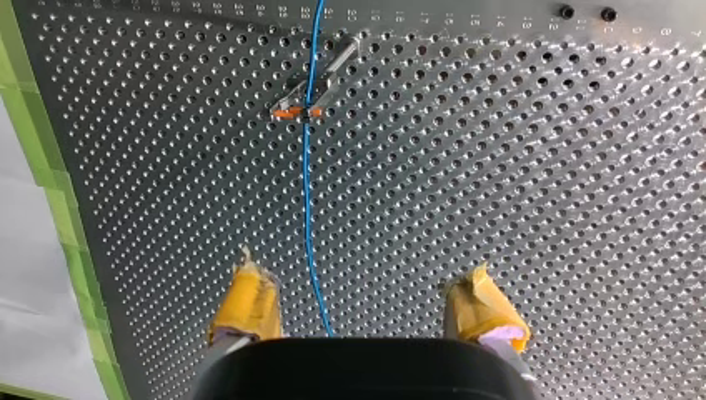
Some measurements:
Please tell me the depth of the point at [468, 197] as seen from the camera. A rough figure will do. Reply in plain English.
Answer: The distance between the lens and the point at [468, 197] is 0.48 meters.
So how far away from us is the point at [545, 282] in this picture? A rough figure will do. Reply in plain English.
Answer: The z-distance from the camera to the point at [545, 282] is 0.51 meters.
Which is nearest the camera out of the point at [208, 284] and the point at [556, 139]? Reply in plain English.
Answer: Comparing the point at [208, 284] with the point at [556, 139], the nearer to the camera is the point at [556, 139].
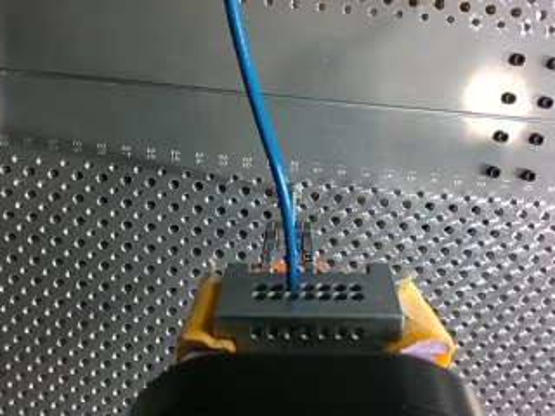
Please tell me the depth of the point at [429, 285] as seen from the camera. A rough figure will do. Reply in plain English.
Answer: The distance between the lens and the point at [429, 285] is 0.47 meters.
So how far away from us is the point at [224, 179] in this picture? A rough figure will do. Reply in plain English.
Answer: The z-distance from the camera to the point at [224, 179] is 0.44 meters.
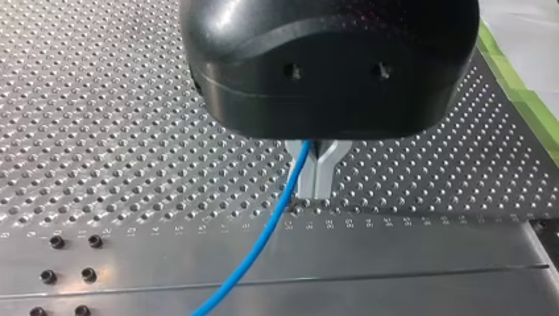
Please tell me the depth of the point at [405, 263] as seen from the camera. A rough figure will do. Reply in plain English.
Answer: The distance between the lens and the point at [405, 263] is 0.37 meters.
So how far away from us is the point at [249, 150] in this picture? A rough figure will do. Reply in plain English.
Answer: The z-distance from the camera to the point at [249, 150] is 0.43 meters.
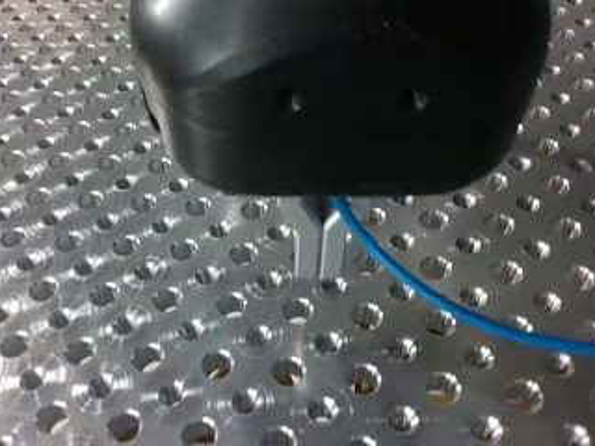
Please tell me the depth of the point at [75, 216] as seen from the camera. A rough figure will do. Reply in plain English.
Answer: The distance between the lens and the point at [75, 216] is 0.20 meters.
So how far away from us is the point at [396, 212] in this picture? A rough figure will do. Reply in plain English.
Answer: The z-distance from the camera to the point at [396, 212] is 0.19 meters.
